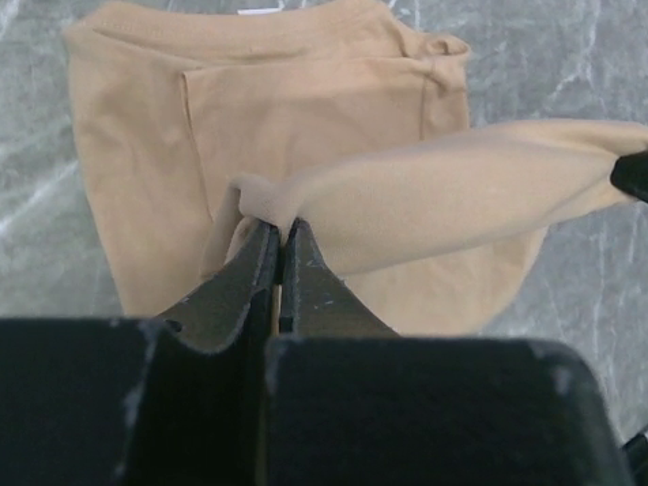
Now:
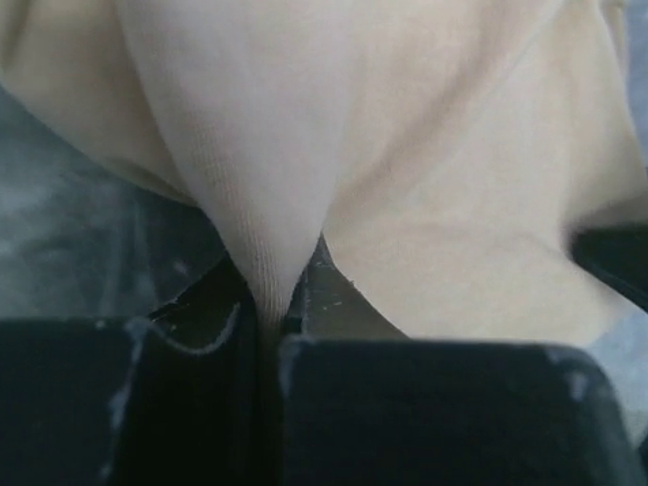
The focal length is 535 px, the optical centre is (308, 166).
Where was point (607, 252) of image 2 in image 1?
moved
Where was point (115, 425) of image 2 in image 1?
on the gripper
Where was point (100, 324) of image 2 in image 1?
on the gripper
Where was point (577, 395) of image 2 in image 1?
on the gripper
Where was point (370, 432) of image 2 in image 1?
on the gripper
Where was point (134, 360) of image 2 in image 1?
on the gripper
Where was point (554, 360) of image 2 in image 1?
on the gripper
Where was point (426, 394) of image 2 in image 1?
on the gripper
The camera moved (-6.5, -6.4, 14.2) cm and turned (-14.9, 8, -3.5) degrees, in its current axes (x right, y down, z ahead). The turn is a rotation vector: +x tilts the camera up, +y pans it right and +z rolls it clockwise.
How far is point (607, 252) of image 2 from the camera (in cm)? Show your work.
In image 1: it moved, so can't triangulate
Depth ~ 18.9 cm
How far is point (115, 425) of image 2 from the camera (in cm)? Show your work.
In image 1: it moves with the camera, so can't triangulate
Depth ~ 3.2 cm
